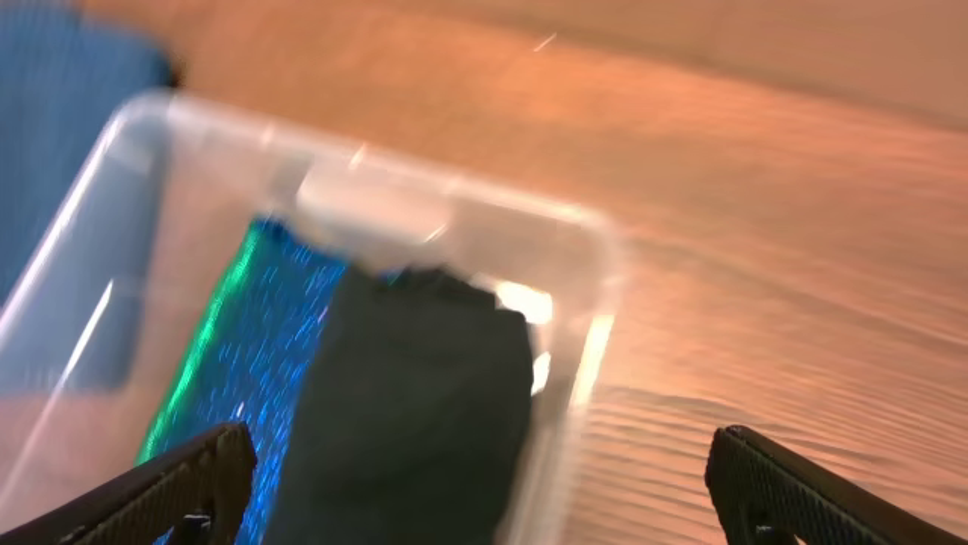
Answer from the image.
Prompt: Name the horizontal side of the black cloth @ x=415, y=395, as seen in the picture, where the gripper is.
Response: right

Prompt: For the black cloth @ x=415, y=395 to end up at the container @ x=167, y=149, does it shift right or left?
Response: left

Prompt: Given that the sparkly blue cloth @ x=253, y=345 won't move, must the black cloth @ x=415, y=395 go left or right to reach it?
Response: left

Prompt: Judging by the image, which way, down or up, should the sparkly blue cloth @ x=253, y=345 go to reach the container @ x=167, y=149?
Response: up

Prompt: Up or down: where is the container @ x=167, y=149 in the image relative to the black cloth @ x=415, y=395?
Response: up

